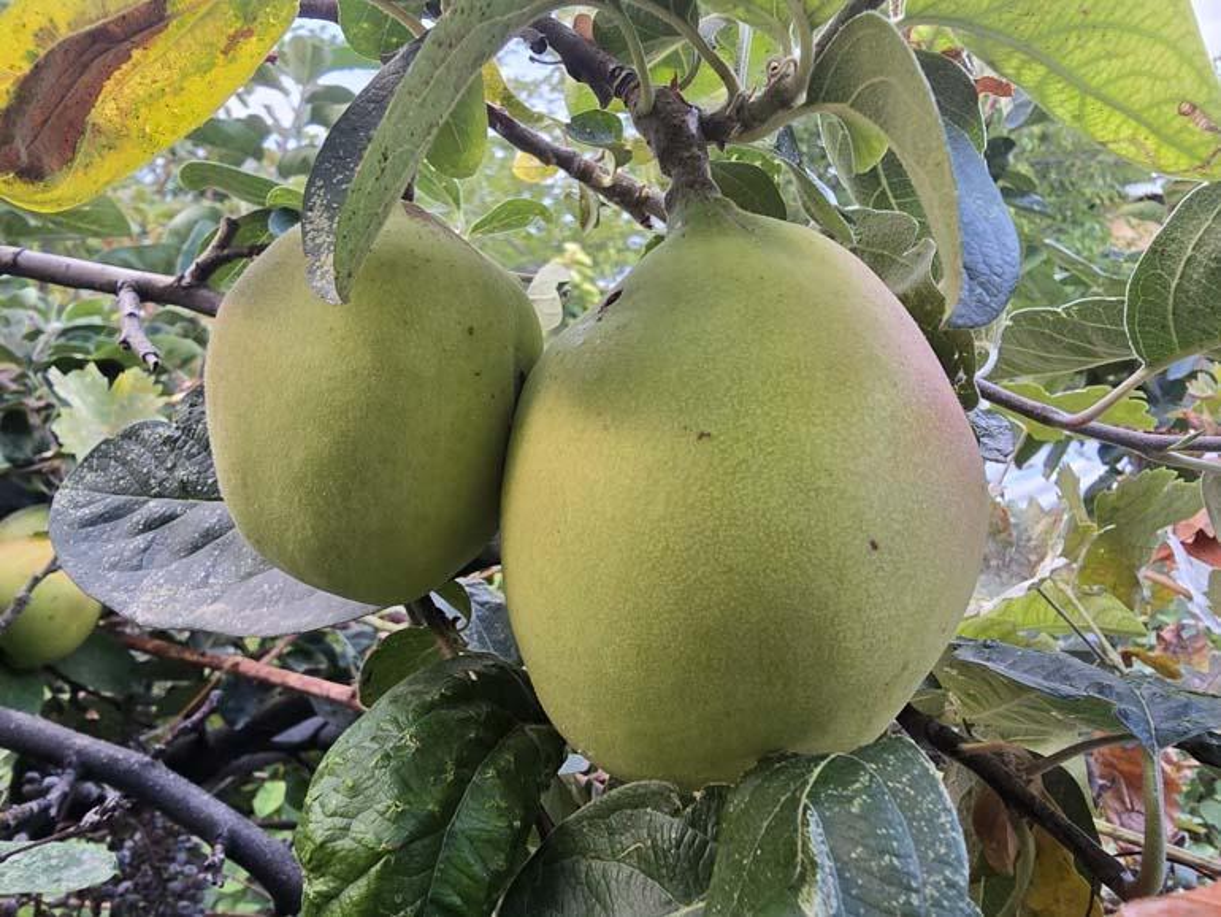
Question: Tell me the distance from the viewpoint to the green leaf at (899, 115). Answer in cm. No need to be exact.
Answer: about 28 centimetres

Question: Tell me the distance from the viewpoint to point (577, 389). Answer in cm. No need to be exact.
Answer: about 27 centimetres

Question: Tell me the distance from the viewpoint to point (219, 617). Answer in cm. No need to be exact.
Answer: about 36 centimetres

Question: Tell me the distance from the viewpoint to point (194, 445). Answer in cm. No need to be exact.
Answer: about 41 centimetres

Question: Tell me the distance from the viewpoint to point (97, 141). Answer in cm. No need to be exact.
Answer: about 31 centimetres

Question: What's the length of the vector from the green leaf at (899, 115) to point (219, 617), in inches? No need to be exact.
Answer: about 8 inches

